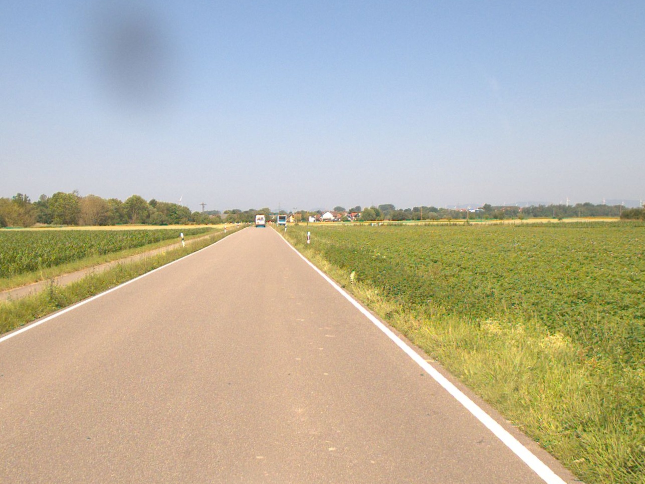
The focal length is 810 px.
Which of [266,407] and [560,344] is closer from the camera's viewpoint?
[266,407]

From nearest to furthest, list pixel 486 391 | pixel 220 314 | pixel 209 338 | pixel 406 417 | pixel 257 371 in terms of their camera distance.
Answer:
pixel 406 417
pixel 486 391
pixel 257 371
pixel 209 338
pixel 220 314

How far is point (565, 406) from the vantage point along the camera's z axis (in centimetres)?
669

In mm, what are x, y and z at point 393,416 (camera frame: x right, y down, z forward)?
(571, 1342, 6625)

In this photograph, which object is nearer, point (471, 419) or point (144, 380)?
point (471, 419)

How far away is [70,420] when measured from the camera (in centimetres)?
646

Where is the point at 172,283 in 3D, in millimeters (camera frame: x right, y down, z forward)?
(-3911, 1037, 20979)

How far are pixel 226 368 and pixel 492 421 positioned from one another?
306 centimetres

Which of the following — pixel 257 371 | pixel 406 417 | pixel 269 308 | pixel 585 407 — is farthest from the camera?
pixel 269 308

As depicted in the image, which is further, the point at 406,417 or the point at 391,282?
the point at 391,282

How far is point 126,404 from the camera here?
694 centimetres

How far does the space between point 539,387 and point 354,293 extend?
34.3 feet

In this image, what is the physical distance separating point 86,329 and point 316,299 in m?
5.27

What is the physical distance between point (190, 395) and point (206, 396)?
141 mm

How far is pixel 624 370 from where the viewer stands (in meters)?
7.32

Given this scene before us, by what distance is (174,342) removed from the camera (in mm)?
10424

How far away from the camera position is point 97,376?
8.25 meters

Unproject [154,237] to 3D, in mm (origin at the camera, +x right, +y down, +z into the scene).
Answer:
(-13973, -316, 66510)

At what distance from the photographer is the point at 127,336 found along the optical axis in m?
11.4

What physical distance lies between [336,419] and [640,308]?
872 cm

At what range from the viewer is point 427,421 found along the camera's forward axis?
6.35 meters

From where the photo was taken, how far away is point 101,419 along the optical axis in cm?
633

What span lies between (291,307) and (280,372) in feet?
21.5
